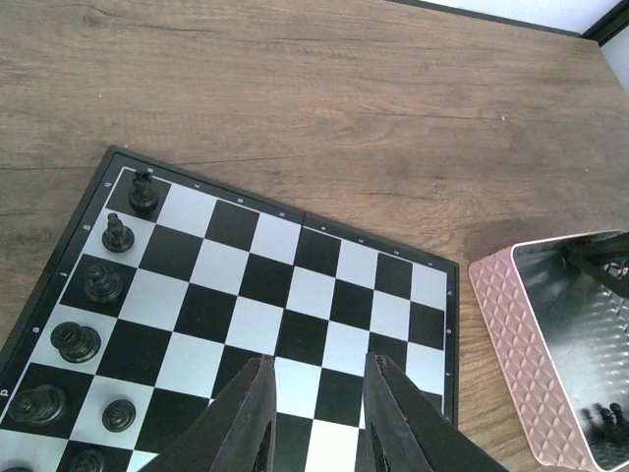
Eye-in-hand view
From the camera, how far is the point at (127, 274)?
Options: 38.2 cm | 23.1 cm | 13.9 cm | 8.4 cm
23.1 cm
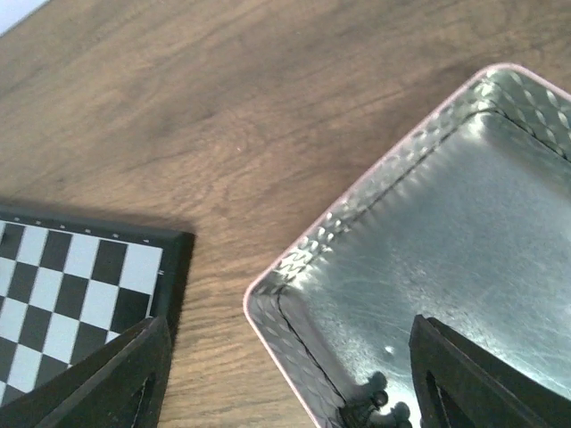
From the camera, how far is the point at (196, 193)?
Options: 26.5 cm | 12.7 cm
26.5 cm
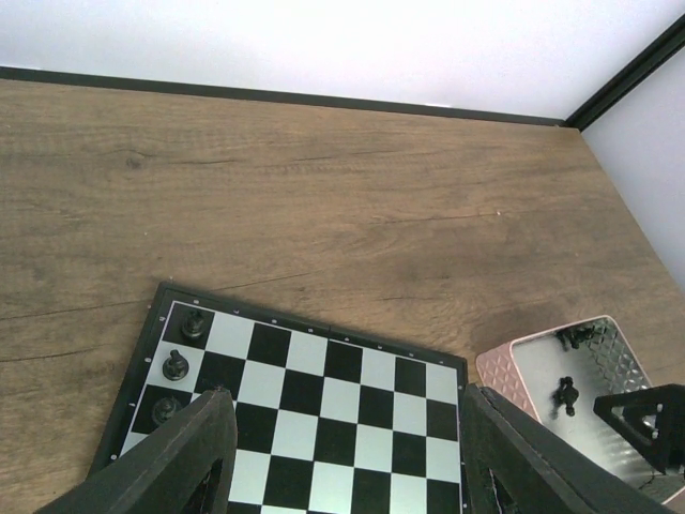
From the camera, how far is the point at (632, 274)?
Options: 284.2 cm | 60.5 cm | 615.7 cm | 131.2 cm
60.5 cm
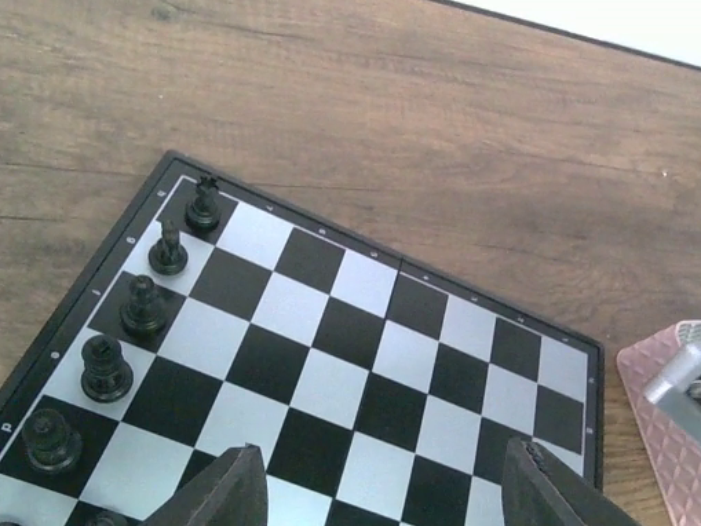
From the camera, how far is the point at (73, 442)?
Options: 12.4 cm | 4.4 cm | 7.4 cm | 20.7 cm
20.7 cm
